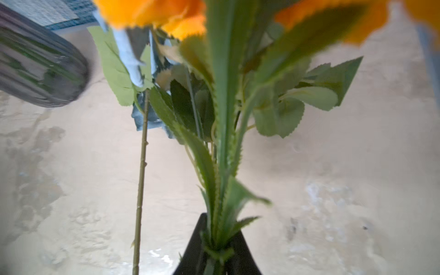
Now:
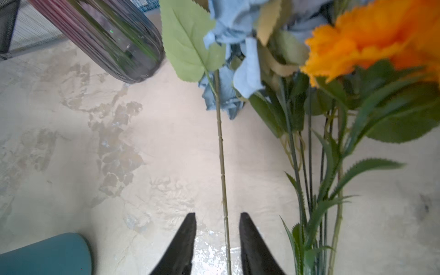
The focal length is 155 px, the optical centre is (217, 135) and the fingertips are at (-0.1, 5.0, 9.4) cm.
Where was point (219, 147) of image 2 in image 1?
[140, 174]
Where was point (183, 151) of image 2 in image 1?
[103, 181]
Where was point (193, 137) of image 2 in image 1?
[113, 166]
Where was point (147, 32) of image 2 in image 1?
[62, 56]
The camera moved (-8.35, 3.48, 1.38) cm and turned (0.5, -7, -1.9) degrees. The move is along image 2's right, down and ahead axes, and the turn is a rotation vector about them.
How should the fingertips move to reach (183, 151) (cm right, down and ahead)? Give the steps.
Match in image 1: (103, 181)
Lens distortion: small
Without the rotation = (103, 181) rotated by (-0.5, 7, 1.9) degrees = (128, 176)
Shift in x = 128 - 183 = -55 px
Pixels from centre = 128 - 217 = -89 px
Depth = (focal length × move right - pixels from centre × move ahead) / shift = (155 × (-8.35) - (-89) × 1.38) / (-55) = (-1294.25 - (-122.82)) / (-55) = -1171.43 / (-55) = 21.3 cm
Right of the camera = (x - centre x) × depth / focal length = (183 - 217) × 21.3 / 155 = -4.7 cm
Down from the camera = (y - centre y) × depth / focal length = (151 - 135) × 21.3 / 155 = 2.2 cm
Offset = (right, down, depth) - fingertips = (-4.7, 2.2, 21.3) - (-0.1, 5.0, 9.4) = (-4.6, -2.8, 11.9) cm
Would closing now pinch that exact spot? no
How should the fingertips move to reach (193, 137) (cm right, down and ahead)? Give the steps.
Match in image 1: (113, 166)
Lens distortion: small
Without the rotation = (113, 166) rotated by (-0.5, 7, 1.9) degrees = (137, 162)
Shift in x = 137 - 193 = -56 px
Pixels from centre = 137 - 217 = -80 px
Depth = (focal length × move right - pixels from centre × move ahead) / shift = (155 × (-8.35) - (-80) × 1.38) / (-56) = (-1294.25 - (-110.4)) / (-56) = -1183.85 / (-56) = 21.1 cm
Right of the camera = (x - centre x) × depth / focal length = (193 - 217) × 21.1 / 155 = -3.3 cm
Down from the camera = (y - centre y) × depth / focal length = (137 - 135) × 21.1 / 155 = 0.3 cm
Offset = (right, down, depth) - fingertips = (-3.3, 0.3, 21.1) - (-0.1, 5.0, 9.4) = (-3.2, -4.7, 11.7) cm
Would closing now pinch that exact spot? no
